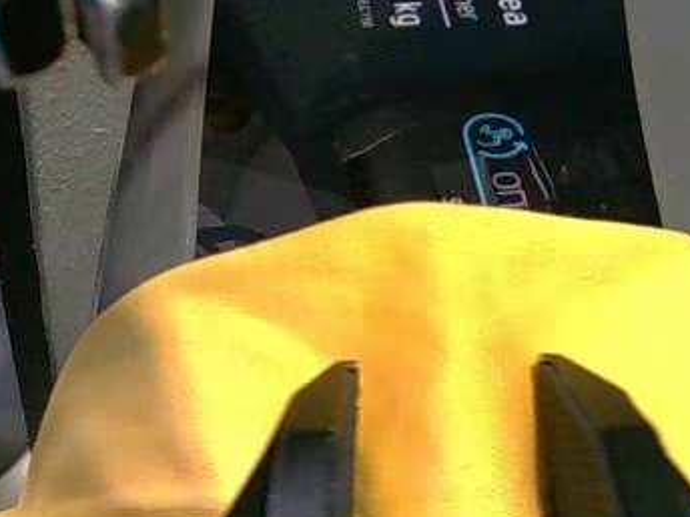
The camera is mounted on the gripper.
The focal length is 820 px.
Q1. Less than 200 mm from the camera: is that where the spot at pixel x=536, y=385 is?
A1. yep

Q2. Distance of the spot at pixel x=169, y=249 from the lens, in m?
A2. 0.157 m

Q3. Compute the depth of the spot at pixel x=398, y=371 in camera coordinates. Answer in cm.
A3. 11.6 cm

